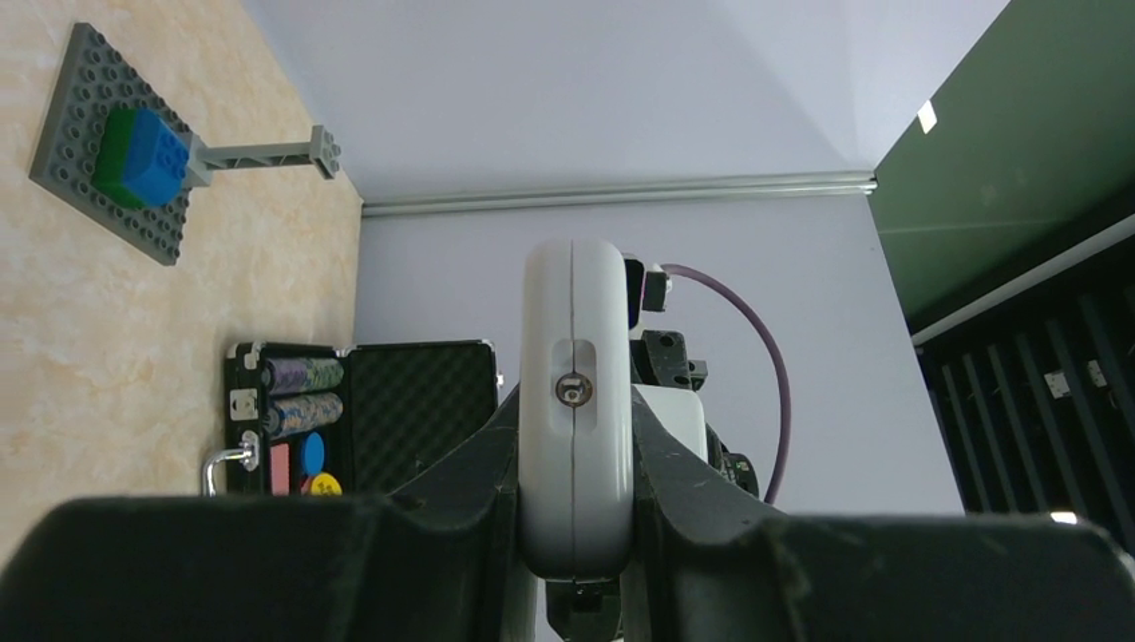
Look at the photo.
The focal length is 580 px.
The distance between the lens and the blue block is 41 centimetres.
